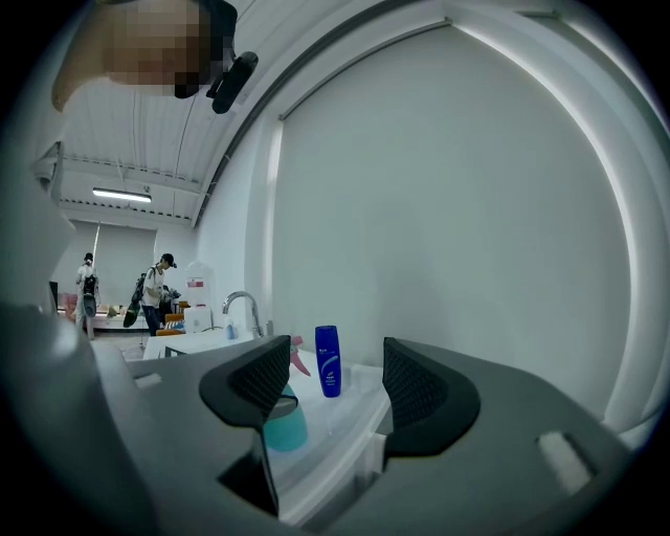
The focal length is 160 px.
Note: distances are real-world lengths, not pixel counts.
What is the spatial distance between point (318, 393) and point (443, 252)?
0.484 m

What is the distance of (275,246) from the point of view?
0.889 m

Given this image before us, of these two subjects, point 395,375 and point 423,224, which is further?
point 423,224

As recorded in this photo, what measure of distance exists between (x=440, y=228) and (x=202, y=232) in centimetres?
341.1

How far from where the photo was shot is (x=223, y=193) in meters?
1.450

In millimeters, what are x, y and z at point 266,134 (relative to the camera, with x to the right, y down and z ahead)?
(-542, -1018, 975)

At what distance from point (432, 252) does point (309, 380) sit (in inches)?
19.23

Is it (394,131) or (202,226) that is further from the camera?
(202,226)

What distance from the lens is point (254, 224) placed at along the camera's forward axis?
871 mm

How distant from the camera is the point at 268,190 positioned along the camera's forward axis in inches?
37.88

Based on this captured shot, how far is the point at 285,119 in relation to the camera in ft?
3.523

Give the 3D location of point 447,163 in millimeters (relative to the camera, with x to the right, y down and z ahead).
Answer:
(334, -300, 366)

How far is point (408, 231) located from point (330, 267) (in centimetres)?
31.7

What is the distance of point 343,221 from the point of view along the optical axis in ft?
1.951

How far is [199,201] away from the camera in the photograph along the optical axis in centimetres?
230.6

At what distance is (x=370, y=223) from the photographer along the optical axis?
52.4cm
